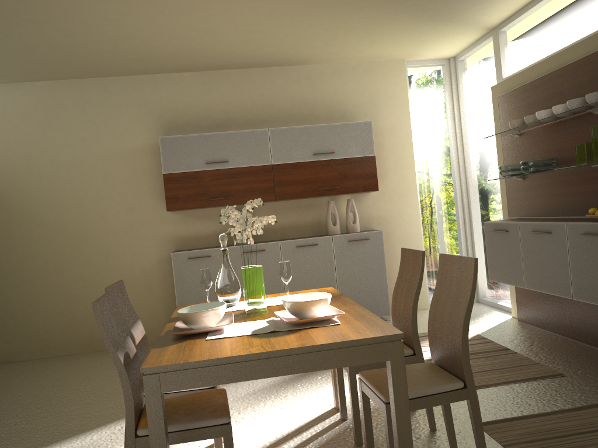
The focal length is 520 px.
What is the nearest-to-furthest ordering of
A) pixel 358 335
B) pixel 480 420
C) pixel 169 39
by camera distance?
pixel 358 335
pixel 480 420
pixel 169 39

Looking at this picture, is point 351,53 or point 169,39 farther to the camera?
point 351,53

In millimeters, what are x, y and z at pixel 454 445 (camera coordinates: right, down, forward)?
(796, 1134, 2650)

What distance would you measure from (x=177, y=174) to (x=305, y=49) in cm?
187

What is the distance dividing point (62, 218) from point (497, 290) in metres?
4.90

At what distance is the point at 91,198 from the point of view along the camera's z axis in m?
5.67

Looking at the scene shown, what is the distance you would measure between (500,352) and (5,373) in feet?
15.4

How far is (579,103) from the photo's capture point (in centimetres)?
372

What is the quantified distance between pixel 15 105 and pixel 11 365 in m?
2.77

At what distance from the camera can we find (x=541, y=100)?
4.47 meters

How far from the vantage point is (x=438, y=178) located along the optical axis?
6.33 m

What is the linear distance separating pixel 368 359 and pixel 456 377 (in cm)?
64

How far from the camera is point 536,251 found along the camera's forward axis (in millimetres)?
4171

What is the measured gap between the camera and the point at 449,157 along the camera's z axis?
20.8 ft

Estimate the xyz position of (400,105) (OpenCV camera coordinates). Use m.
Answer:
(1.20, -1.41, 6.14)

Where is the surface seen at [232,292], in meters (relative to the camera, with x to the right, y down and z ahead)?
(-0.38, 0.40, 2.98)

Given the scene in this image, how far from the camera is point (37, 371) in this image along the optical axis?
16.7 ft

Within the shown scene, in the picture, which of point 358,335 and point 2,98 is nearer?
point 358,335

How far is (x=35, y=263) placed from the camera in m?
5.60

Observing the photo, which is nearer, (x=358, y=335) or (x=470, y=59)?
(x=358, y=335)

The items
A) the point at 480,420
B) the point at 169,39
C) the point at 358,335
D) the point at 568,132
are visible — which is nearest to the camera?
the point at 358,335

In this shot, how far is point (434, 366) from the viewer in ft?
8.37

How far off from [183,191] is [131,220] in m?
0.75
